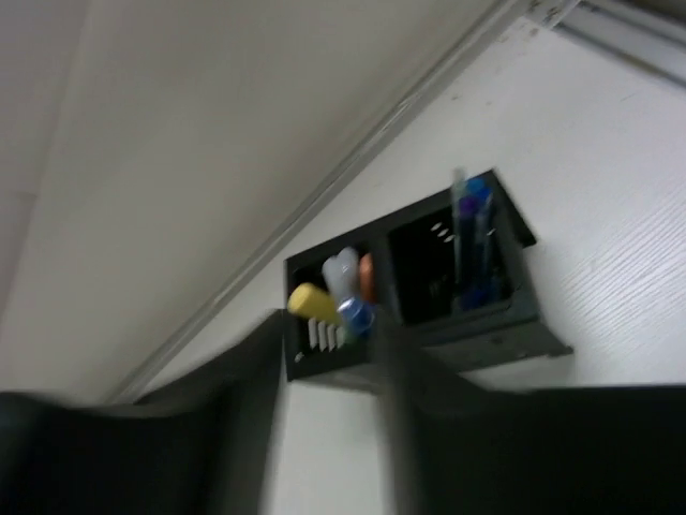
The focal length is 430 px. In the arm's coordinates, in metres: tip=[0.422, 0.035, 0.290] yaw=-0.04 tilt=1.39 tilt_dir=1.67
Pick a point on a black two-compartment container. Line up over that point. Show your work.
Black two-compartment container: pixel (488, 332)
Spot straight below the gripper: (536, 401)
Gap right in the picture ≈ 0.012 m (measured parallel to the ground, though from here the point appears left of the landing spot)
Gap up in the picture ≈ 0.024 m
Picture right, in the arm's axes = (cos(yaw), sin(yaw)) = (cos(-0.04), sin(-0.04)) = (0.999, -0.040)
Picture up, in the arm's axes = (-sin(yaw), cos(yaw)) = (0.040, 0.999)
Move = gap right · picture right + gap up · picture up = 0.012 · (0.999, -0.040) + 0.024 · (0.040, 0.999) = (0.013, 0.023) m
New position = tip + move = (0.422, 0.035) + (0.013, 0.023) = (0.435, 0.058) m
Distance to move = √(0.013² + 0.023²) = 0.026 m
Lined up already (within 0.02 m)? 0.026 ≥ 0.02, so no
